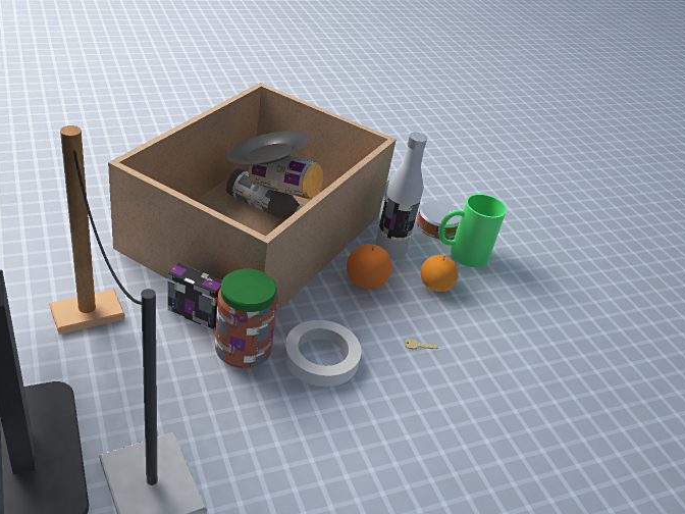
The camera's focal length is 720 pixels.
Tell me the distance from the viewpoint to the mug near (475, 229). 1.27 meters
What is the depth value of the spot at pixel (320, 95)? 1.76 meters
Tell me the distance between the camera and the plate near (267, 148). 1.28 meters
